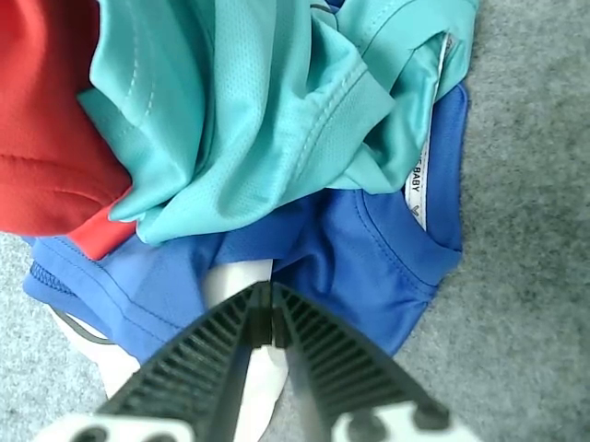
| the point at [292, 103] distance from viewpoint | 146 millimeters. |
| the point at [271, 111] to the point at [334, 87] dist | 26 millimeters. |
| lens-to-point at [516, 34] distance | 212 millimeters. |
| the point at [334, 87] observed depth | 152 millimeters. |
